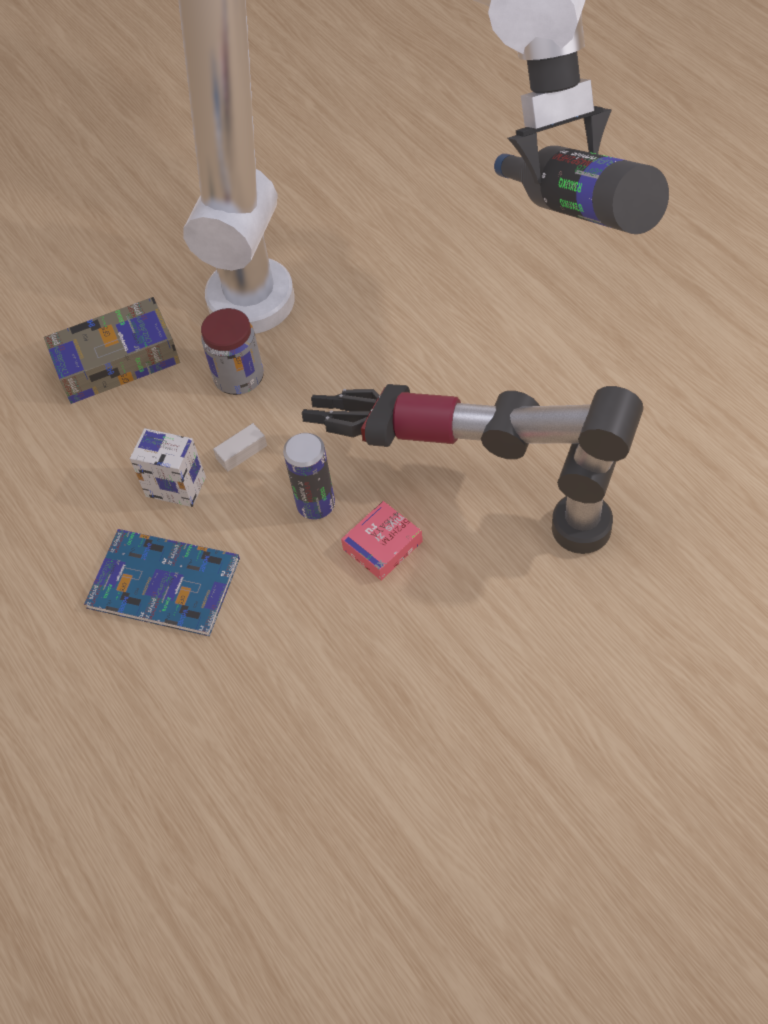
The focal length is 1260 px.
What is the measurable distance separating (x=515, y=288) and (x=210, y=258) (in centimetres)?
45.7

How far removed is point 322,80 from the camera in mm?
2172

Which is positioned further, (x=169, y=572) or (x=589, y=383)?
(x=589, y=383)

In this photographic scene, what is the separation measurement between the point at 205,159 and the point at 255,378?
12.60 inches

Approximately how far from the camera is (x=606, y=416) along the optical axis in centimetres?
141.5

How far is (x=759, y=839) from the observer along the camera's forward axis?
142.2cm

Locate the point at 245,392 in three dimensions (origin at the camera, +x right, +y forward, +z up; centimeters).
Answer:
(-19.9, 180.9, 17.2)

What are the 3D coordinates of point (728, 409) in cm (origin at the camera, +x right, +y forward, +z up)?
(47.6, 174.1, 14.2)

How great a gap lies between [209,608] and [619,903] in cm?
61.8

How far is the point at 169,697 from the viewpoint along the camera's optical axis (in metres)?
1.570

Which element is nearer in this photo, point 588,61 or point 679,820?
point 679,820

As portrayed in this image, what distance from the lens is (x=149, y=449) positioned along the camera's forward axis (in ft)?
5.448

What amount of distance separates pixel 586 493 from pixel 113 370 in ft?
2.362

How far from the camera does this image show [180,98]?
2.174 meters

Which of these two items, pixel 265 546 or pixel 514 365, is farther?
pixel 514 365

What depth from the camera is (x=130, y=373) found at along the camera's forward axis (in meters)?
1.831

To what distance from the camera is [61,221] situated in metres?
2.034
